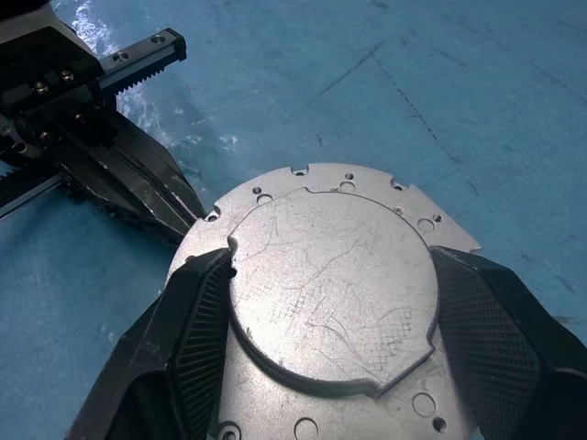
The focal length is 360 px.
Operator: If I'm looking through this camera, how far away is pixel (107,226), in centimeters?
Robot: 16.6cm
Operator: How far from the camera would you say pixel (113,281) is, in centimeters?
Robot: 15.3cm
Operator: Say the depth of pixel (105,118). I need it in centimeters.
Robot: 15.6cm
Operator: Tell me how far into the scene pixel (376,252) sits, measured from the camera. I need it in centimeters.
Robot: 9.8cm
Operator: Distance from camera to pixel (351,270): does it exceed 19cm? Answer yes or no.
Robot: no
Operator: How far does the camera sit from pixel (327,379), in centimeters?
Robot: 7.9cm
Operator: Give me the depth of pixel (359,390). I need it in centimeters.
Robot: 8.0cm
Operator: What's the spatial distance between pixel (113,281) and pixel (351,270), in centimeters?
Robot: 10.9cm
